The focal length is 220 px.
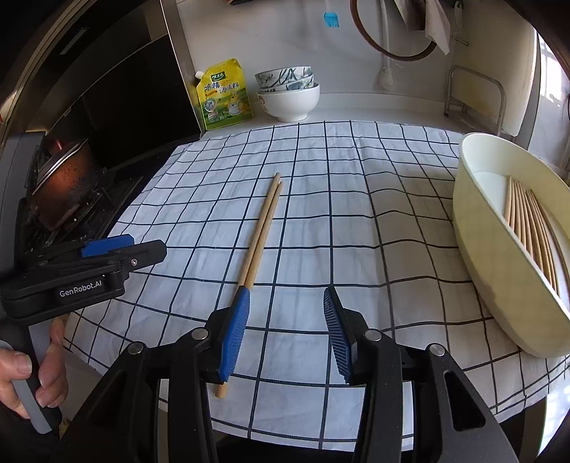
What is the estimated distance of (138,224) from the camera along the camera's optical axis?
270mm

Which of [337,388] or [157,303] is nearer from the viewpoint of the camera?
[337,388]

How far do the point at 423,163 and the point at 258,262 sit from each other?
0.277 metres

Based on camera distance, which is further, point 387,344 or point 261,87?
point 261,87

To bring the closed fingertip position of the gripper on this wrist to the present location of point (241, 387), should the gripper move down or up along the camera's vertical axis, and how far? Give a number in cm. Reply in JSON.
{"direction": "down", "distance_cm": 6.6}

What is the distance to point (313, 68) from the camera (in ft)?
1.320

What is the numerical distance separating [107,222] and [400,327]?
0.466 metres

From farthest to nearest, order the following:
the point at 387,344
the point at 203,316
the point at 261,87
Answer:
the point at 261,87 → the point at 203,316 → the point at 387,344

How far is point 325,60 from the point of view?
383mm

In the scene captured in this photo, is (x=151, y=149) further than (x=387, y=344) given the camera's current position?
Yes

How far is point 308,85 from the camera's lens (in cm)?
35.3

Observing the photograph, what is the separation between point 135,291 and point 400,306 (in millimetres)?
257

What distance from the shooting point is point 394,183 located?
0.783ft

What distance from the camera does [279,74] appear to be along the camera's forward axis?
32.0 cm

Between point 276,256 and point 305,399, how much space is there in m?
0.125

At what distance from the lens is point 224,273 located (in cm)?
19.7

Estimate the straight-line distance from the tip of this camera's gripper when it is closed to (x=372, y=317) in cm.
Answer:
6.9

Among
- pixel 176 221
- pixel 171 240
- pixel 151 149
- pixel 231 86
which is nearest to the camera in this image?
pixel 171 240

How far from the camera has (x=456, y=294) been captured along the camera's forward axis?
0.465 ft

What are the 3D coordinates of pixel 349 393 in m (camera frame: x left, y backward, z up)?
(-0.041, -0.115, -0.099)

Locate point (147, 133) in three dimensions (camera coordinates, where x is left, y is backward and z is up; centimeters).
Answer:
(37.4, -44.9, 29.7)

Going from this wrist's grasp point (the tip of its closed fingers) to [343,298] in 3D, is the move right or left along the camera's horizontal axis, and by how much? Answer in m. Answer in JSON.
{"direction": "right", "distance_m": 0.043}

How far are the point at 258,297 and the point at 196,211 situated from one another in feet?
0.513

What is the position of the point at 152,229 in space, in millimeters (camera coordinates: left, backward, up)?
(183, -259, 19)

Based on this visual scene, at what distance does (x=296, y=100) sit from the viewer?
363 millimetres

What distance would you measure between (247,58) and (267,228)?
470 millimetres

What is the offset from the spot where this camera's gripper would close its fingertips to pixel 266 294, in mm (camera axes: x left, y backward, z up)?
(17, -48, -5)
